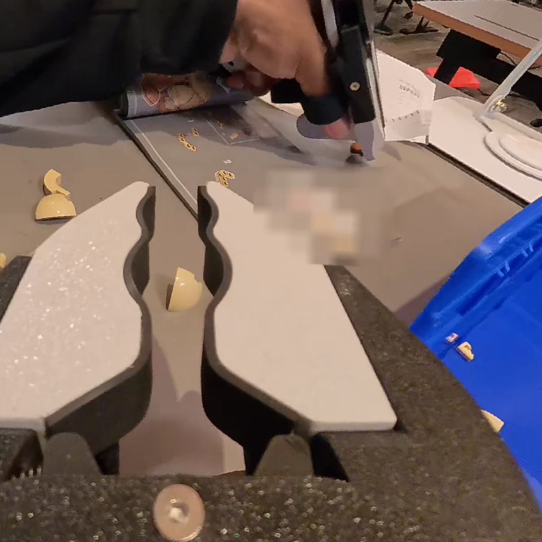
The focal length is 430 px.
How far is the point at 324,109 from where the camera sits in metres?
0.311

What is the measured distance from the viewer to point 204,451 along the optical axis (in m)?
0.176

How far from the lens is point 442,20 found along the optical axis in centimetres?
152.4

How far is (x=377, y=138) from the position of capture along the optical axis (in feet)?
1.108

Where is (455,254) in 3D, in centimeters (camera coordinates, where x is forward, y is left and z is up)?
(32.2, -11.7, 1.6)

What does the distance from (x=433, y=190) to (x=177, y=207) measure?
0.712 ft

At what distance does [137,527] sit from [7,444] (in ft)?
0.074

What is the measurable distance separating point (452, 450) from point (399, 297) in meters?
0.208

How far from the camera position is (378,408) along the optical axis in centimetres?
7.4

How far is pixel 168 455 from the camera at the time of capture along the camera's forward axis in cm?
16.9

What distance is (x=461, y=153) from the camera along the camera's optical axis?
42.8cm

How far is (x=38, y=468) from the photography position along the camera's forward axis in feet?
0.200

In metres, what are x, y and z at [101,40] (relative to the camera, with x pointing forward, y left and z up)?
(0.234, 0.106, 0.145)

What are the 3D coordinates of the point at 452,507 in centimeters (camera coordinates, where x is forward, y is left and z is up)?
(6.5, -2.1, -2.9)

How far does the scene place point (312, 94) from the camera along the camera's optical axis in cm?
30.5
